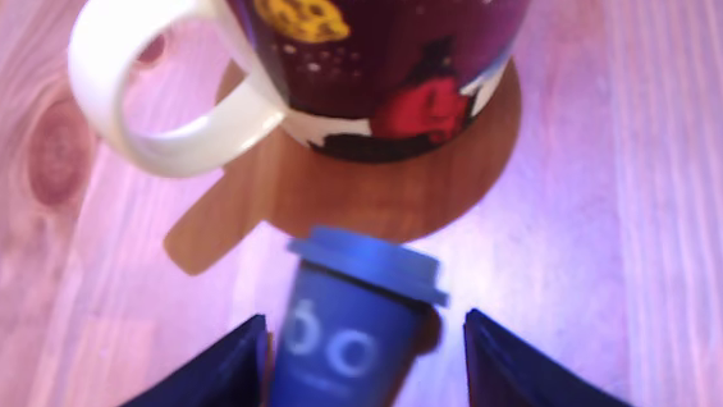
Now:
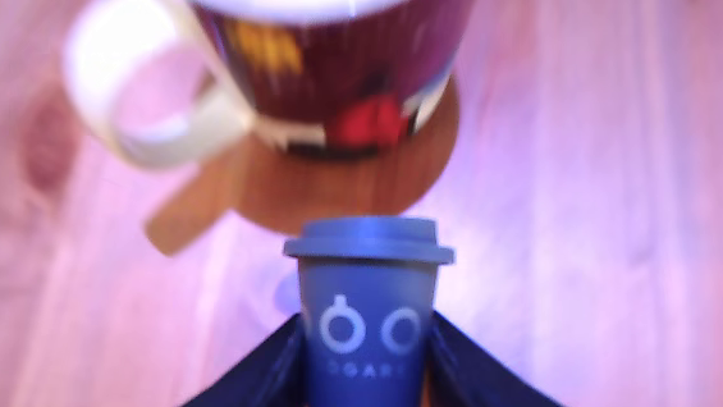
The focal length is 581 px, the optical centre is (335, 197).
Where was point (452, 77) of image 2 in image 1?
[512, 59]
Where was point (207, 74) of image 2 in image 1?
[234, 68]
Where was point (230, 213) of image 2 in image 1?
[262, 223]
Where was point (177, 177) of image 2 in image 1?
[201, 185]
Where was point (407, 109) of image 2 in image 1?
[467, 93]
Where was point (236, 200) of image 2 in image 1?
[267, 208]
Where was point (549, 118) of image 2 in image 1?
[627, 102]
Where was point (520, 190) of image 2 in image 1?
[598, 186]
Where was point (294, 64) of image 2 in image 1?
[339, 34]
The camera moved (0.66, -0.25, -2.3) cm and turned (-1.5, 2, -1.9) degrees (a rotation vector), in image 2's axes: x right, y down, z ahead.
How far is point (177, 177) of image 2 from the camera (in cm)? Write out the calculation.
Match in image 1: (201, 185)
Lens distortion: small
Without the rotation = (201, 185) rotated by (1.5, -2, 1.9) degrees = (180, 165)
Shift in y = 165 - 177 = -12 px
Pixels from centre = 165 - 197 = -32 px
Depth = (focal length * move down - pixels from centre * move ahead) / shift = (581 * (-0.25) - (-32) * (-2.3)) / (-12) = (-145.25 - 73.6) / (-12) = -218.85 / (-12) = 18.2 cm
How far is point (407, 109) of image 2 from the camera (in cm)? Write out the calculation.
Match in image 1: (467, 93)
Lens distortion: small
Without the rotation = (467, 93) rotated by (1.5, -2, 1.9) degrees = (450, 82)
Shift in x = 450 - 407 = 43 px
Pixels from centre = 450 - 335 = 115 px
Depth = (focal length * move right - pixels from centre * move ahead) / shift = (581 * 0.66 - 115 * (-2.3)) / 43 = (383.46 - (-264.5)) / 43 = 647.96 / 43 = 15.1 cm
